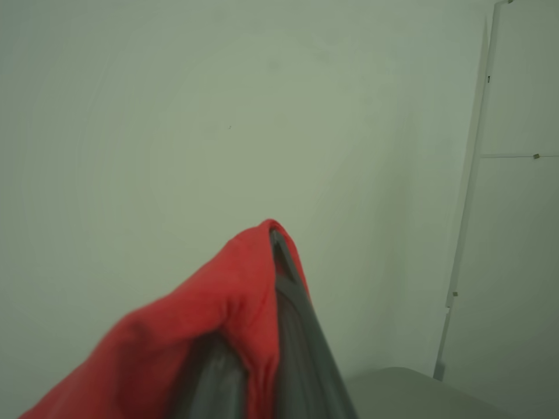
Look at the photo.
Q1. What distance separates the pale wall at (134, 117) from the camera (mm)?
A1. Somewhere near 383 millimetres.

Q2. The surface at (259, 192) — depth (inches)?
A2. Roughly 20.7 inches from the viewpoint.

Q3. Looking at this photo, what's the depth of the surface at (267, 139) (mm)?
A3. Depth: 520 millimetres.

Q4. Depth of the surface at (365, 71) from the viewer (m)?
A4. Somewhere near 0.680 metres.

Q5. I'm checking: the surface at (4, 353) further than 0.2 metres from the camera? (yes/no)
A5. yes

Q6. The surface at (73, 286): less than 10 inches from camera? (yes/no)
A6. no

